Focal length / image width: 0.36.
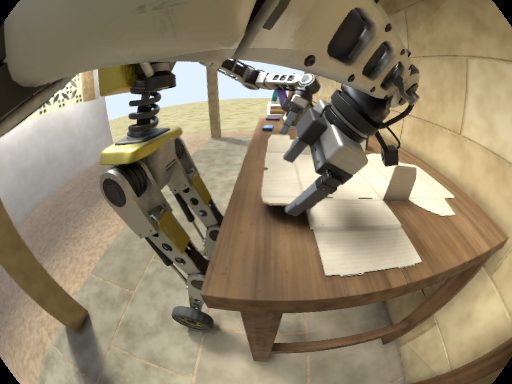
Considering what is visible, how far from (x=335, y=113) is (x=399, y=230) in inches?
9.12

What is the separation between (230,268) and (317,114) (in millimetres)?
216

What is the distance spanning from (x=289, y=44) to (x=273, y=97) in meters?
3.64

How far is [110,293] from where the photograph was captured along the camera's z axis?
0.82m

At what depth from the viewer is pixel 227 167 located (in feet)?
8.25

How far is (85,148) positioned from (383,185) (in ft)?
16.41

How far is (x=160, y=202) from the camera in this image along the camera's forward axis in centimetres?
46.1

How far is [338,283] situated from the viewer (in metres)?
0.18

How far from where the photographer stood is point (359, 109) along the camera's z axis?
6.22 inches

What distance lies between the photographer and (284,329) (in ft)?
2.45

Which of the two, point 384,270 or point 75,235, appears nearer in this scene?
point 384,270

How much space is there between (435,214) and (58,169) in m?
4.79

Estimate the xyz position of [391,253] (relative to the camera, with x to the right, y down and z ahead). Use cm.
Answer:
(19.9, 9.0, 20.7)

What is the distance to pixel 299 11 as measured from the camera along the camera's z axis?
0.107ft

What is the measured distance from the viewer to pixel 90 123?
9.391ft

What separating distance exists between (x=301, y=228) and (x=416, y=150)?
856 millimetres

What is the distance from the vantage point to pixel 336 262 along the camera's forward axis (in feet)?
0.69

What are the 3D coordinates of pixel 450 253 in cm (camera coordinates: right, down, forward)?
(34.2, 10.8, 17.7)

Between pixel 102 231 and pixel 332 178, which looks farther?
pixel 102 231

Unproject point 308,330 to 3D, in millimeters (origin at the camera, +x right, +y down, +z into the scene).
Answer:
(270, 711, 728)

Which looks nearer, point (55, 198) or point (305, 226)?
point (305, 226)

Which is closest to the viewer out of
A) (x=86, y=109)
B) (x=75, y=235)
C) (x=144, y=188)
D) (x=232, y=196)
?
(x=232, y=196)

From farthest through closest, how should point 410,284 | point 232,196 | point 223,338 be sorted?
point 223,338
point 232,196
point 410,284
